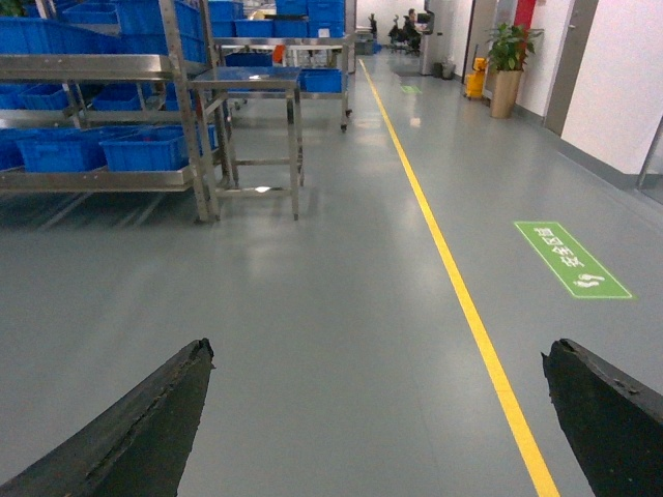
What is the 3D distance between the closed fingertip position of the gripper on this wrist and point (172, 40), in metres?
2.26

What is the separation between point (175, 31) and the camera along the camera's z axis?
1.94 metres

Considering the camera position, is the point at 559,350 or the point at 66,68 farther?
the point at 66,68

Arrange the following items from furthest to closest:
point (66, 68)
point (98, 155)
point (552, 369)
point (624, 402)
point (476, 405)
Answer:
point (98, 155) > point (66, 68) > point (476, 405) > point (552, 369) > point (624, 402)

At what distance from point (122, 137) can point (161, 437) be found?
264.1cm

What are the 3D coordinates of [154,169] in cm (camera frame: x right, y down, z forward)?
(-95.8, -45.5, 215.2)

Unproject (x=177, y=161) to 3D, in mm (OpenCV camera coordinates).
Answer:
(-863, -512, 2213)

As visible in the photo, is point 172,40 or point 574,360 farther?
point 172,40

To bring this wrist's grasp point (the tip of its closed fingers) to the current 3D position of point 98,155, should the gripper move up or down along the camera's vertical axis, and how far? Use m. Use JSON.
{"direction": "up", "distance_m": 0.583}

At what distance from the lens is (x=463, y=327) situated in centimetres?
165.1

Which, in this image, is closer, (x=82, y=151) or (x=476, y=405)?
(x=476, y=405)

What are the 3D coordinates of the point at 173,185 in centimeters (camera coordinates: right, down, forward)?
(-87.2, -37.4, 218.1)

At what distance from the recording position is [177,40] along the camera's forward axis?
77.15 inches

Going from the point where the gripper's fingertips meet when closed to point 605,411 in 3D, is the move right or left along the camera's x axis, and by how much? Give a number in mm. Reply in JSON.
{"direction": "right", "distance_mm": 43}

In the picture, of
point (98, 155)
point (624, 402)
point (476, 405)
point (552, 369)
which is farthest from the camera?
point (98, 155)

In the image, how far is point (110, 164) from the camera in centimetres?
213.3

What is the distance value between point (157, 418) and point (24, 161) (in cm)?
266.2

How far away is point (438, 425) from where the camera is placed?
1.26 m

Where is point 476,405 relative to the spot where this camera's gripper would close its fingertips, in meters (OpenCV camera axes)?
(0.422, 0.449, 1.220)

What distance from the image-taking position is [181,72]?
2.03 meters

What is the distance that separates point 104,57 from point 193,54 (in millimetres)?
694

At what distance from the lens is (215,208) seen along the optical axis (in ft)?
8.05

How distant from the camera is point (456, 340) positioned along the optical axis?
1583 millimetres

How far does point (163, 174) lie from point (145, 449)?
7.574ft

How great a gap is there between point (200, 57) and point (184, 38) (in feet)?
0.79

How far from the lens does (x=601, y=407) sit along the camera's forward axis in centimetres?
8.3

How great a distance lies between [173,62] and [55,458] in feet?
7.50
